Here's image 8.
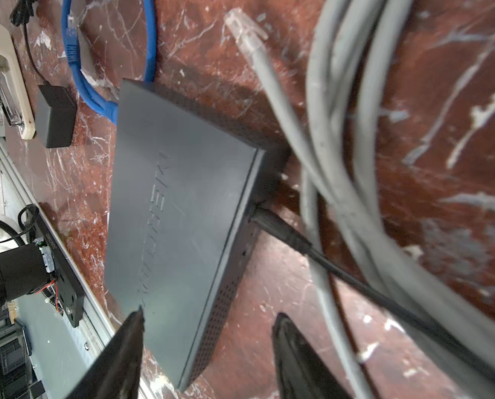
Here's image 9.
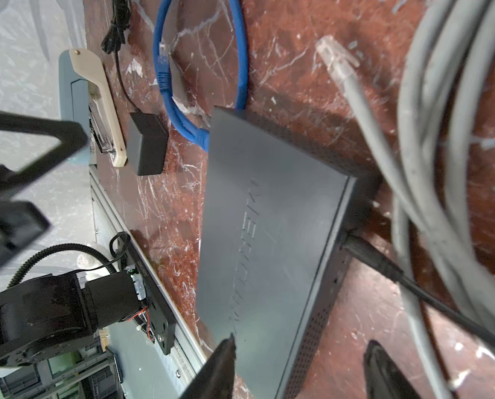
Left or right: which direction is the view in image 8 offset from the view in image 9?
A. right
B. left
A.
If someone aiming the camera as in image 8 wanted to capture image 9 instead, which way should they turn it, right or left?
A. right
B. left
B.
